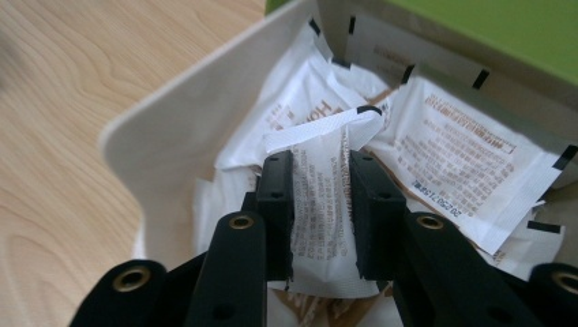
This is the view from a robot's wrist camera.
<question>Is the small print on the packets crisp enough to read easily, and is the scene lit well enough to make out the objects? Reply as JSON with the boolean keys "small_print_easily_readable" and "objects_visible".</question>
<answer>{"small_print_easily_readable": false, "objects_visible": true}</answer>
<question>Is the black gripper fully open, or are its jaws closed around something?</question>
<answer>Its jaws are closed around a white packet.</answer>
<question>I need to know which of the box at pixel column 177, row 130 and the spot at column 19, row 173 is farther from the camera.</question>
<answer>The more distant is the spot at column 19, row 173.</answer>
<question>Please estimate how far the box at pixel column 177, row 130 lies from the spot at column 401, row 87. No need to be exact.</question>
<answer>Around 9 centimetres, point to point.</answer>
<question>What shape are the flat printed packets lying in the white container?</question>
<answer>They are roughly rectangular.</answer>
